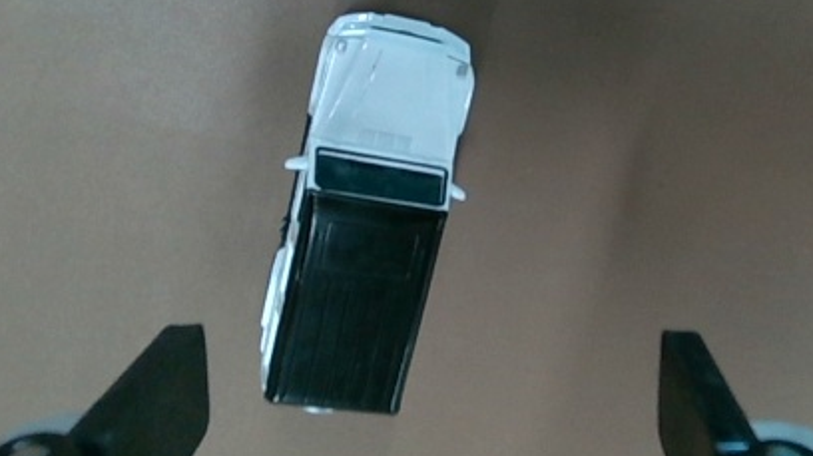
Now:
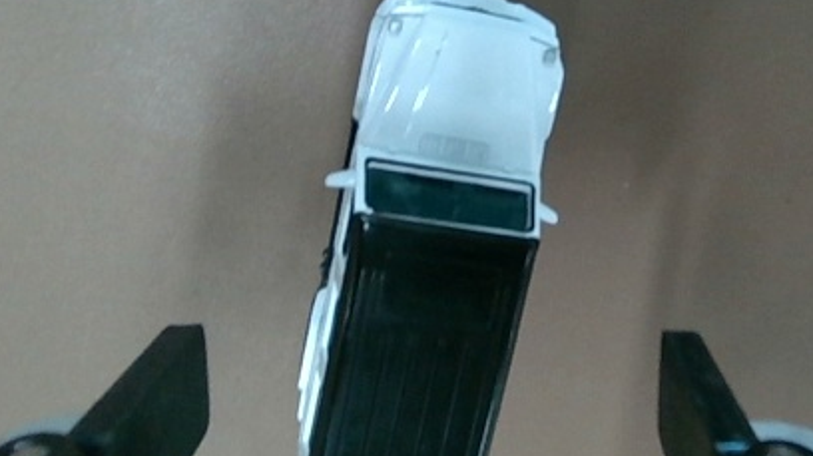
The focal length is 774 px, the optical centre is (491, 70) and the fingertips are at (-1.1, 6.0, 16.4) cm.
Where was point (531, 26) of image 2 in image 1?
[448, 47]
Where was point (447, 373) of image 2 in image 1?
[375, 311]
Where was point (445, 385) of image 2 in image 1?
[373, 320]
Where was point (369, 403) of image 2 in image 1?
[315, 333]
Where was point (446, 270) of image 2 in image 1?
[376, 233]
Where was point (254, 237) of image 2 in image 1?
[227, 206]
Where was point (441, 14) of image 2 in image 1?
[377, 37]
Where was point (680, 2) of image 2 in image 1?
[576, 23]
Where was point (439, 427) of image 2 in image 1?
[368, 352]
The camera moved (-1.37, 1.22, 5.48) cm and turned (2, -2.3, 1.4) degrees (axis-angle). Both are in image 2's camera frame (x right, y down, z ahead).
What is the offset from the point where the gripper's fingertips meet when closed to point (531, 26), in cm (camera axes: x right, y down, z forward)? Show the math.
Same point in image 1: (448, 47)
Lens distortion: small
Corrected for the turn = (448, 47) rotated by (-2, 2.3, -1.4) degrees = (479, 75)
Parallax in x = 479 - 531 = -52 px
Pixels from centre = 479 - 491 = -12 px
Depth = (focal length × move right - pixels from centre × move ahead) / parallax = (774 × (-1.37) - (-12) × 5.48) / (-52) = (-1060.38 - (-65.76)) / (-52) = -994.62 / (-52) = 19.1 cm
Right of the camera = (x - centre x) × depth / focal length = (531 - 491) × 19.1 / 774 = 1.0 cm
Down from the camera = (y - centre y) × depth / focal length = (26 - 70) × 19.1 / 774 = -1.1 cm
Offset = (right, down, depth) - fingertips = (1.0, -1.1, 19.1) - (-1.1, 6.0, 16.4) = (2.1, -7.1, 2.7) cm
Would the fingertips close on that exact spot? no
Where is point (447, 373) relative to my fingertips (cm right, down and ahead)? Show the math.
Same point in image 1: (375, 311)
Lens distortion: small
Corrected for the turn = (375, 311) rotated by (-2, 2.3, -1.4) degrees = (412, 342)
Parallax in x = 412 - 447 = -35 px
Pixels from centre = 412 - 491 = -79 px
Depth = (focal length × move right - pixels from centre × move ahead) / parallax = (774 × (-1.37) - (-79) × 5.48) / (-35) = (-1060.38 - (-432.92)) / (-35) = -627.46 / (-35) = 17.9 cm
Right of the camera = (x - centre x) × depth / focal length = (447 - 491) × 17.9 / 774 = -1.0 cm
Down from the camera = (y - centre y) × depth / focal length = (373 - 70) × 17.9 / 774 = 7.0 cm
Offset = (right, down, depth) - fingertips = (-1.0, 7.0, 17.9) - (-1.1, 6.0, 16.4) = (0.1, 1.0, 1.5) cm
Would the fingertips close on that exact spot? maybe
